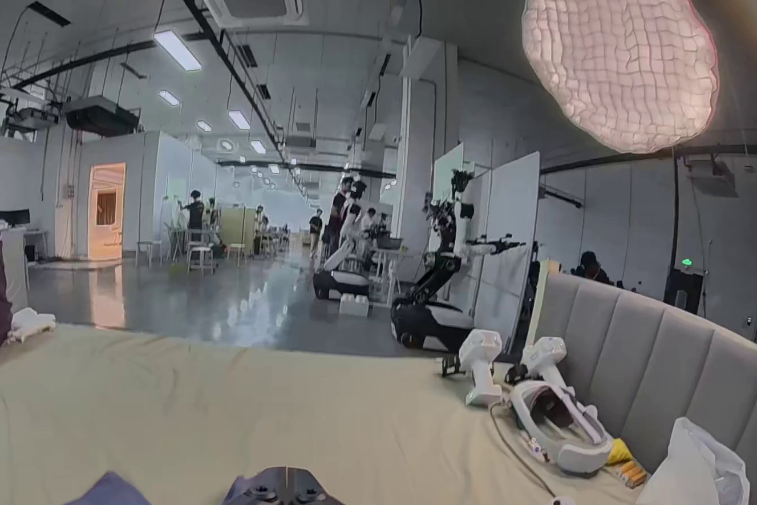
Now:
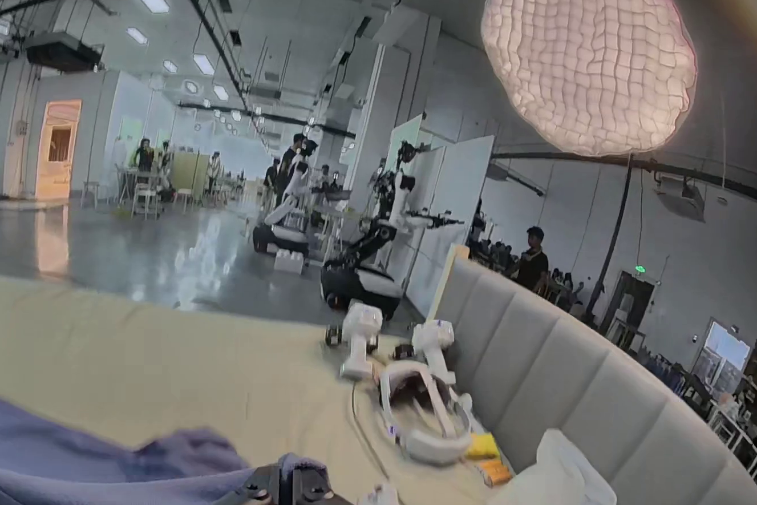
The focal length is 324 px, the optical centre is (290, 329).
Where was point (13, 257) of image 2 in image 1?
[73, 314]
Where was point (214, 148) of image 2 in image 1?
[256, 202]
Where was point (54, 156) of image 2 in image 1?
[101, 220]
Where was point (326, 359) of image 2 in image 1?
[448, 389]
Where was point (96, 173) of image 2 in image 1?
[146, 233]
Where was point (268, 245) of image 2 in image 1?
[330, 291]
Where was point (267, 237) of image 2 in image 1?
[328, 283]
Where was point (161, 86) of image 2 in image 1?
[198, 146]
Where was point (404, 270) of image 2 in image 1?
[468, 301]
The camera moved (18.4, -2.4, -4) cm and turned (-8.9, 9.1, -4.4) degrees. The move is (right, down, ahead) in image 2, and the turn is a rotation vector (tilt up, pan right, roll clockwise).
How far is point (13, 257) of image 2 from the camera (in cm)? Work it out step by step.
Same point in image 1: (73, 314)
Lens distortion: too large to triangulate
Depth by eye ≈ 245.4 cm
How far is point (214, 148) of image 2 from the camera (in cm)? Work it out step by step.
Same point in image 1: (256, 202)
Lens distortion: too large to triangulate
Depth by eye ≈ 624.2 cm
